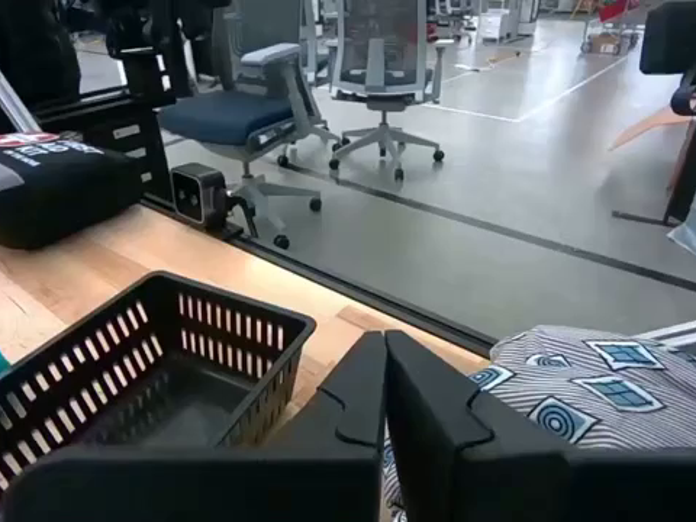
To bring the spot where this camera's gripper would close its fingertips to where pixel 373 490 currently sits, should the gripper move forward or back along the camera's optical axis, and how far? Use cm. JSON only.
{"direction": "back", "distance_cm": 7.4}

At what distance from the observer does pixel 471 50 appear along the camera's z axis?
4.80 metres

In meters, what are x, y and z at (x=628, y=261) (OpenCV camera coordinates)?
(1.072, 0.003, 1.798)

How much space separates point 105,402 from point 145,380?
25 millimetres

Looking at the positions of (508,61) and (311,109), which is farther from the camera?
(508,61)

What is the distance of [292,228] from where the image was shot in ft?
6.82

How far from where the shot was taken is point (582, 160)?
2.62 metres

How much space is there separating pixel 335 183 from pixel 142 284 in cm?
225.6

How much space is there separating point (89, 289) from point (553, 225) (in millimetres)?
2005

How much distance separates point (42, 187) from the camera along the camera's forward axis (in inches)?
15.19

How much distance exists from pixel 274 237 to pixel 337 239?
0.30 metres

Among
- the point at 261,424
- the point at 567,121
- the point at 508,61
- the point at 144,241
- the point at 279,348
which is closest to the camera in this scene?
the point at 261,424

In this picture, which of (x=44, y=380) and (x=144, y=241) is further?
(x=144, y=241)

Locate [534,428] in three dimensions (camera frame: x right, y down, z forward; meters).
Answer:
(0.025, 0.022, 0.062)

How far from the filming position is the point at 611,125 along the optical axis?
307.3cm

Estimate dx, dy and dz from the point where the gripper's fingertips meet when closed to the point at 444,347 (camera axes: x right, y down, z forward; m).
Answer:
(0.048, 0.031, 0.169)

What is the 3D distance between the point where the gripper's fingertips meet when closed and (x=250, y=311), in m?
0.15

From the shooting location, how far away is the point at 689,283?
167.7 cm

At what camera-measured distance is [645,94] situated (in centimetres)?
353.1

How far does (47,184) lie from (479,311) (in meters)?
1.38

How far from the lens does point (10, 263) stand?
37.9cm

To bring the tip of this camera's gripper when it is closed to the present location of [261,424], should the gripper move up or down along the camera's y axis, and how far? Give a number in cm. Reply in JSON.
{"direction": "down", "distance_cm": 5.6}

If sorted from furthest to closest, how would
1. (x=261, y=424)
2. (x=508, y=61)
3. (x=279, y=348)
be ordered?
(x=508, y=61)
(x=279, y=348)
(x=261, y=424)

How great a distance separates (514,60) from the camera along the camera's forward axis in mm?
4425

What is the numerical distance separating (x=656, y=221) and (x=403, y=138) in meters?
1.46

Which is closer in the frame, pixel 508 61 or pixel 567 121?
pixel 567 121

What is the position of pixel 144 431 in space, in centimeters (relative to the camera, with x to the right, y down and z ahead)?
(-10.7, 8.9, 24.2)
